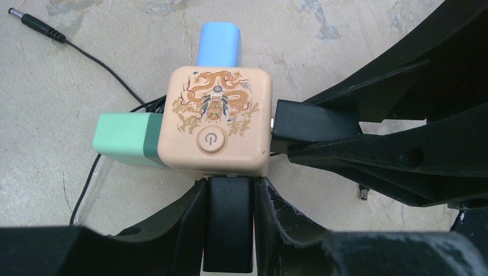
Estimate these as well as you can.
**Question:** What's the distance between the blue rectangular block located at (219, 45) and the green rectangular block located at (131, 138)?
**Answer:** 0.078 meters

